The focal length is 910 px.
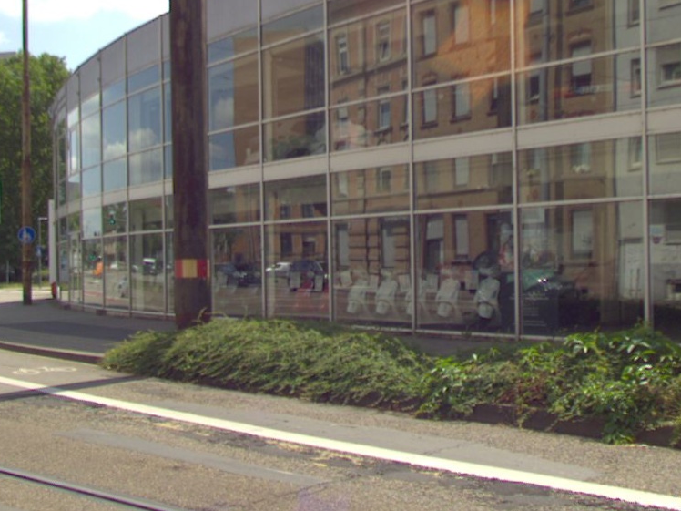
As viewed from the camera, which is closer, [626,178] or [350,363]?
[350,363]

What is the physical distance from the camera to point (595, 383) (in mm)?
7984

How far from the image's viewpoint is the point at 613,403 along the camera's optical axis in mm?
7549

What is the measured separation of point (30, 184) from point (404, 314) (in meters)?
62.4

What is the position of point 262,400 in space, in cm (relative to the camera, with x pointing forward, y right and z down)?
(999, -87, 155)

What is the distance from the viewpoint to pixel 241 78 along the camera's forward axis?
75.4 ft

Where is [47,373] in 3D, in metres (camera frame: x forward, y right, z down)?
(12.80, -4.20, 1.63)

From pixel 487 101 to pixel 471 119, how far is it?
393 mm

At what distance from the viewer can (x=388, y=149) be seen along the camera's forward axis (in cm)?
1562

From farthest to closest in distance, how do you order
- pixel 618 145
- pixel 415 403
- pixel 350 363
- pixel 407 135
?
pixel 407 135, pixel 618 145, pixel 350 363, pixel 415 403

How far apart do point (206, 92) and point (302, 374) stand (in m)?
15.1

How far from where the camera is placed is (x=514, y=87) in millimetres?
13831

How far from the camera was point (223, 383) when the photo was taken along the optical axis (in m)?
10.8

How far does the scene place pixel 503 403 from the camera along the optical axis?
27.4 feet

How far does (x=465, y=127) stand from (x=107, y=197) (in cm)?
1204

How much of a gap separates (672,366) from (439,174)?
27.6ft

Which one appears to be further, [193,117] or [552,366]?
[193,117]

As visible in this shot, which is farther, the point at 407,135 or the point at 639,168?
the point at 407,135

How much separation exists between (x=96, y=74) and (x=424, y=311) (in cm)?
1322

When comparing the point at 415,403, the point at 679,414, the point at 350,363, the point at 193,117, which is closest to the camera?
the point at 679,414

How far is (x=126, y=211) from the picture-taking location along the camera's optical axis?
2500 cm

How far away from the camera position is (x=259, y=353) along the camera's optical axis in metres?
10.6

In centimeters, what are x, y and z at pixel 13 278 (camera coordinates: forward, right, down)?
(7674, -2818, 190)
